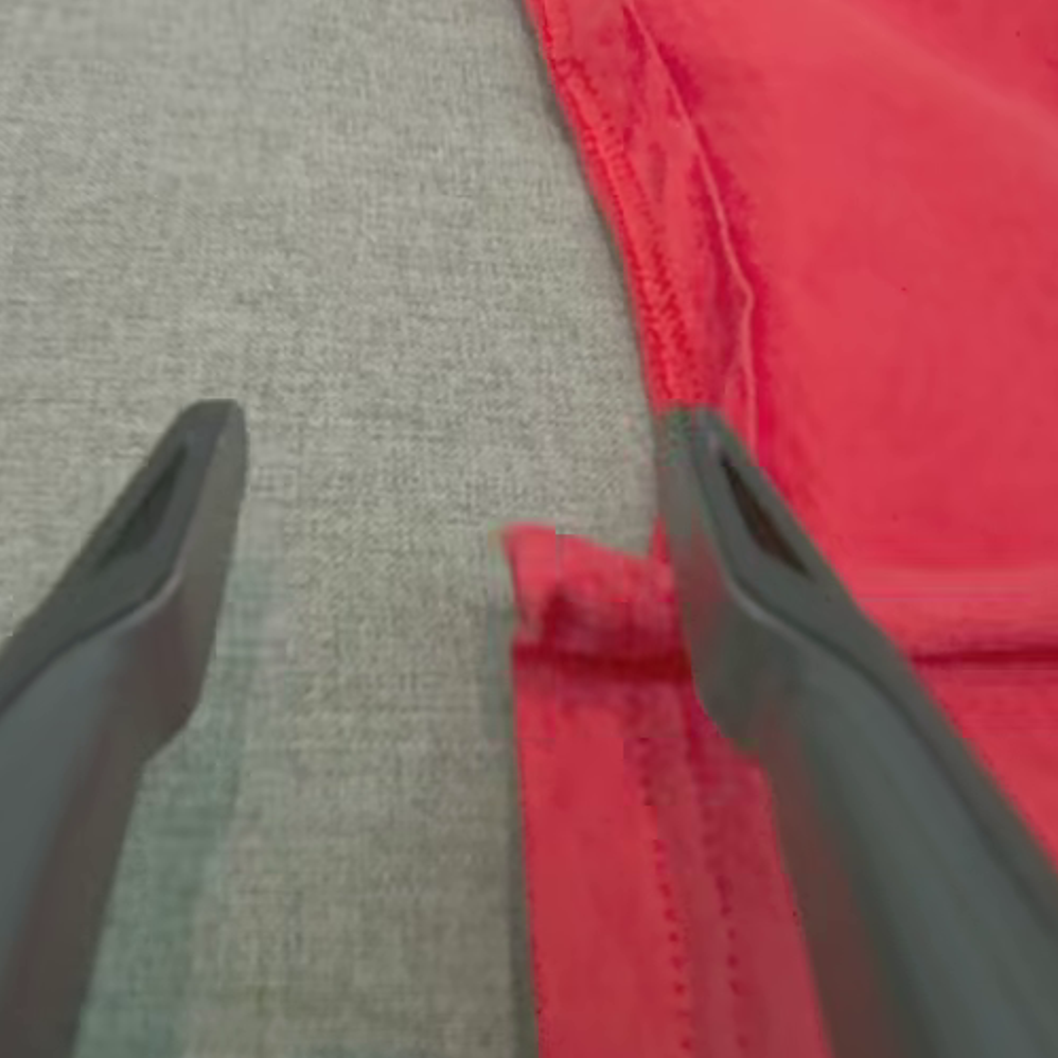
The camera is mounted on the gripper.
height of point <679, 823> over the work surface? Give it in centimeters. ~0.0 centimeters
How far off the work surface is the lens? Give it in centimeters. ~11.7 centimeters
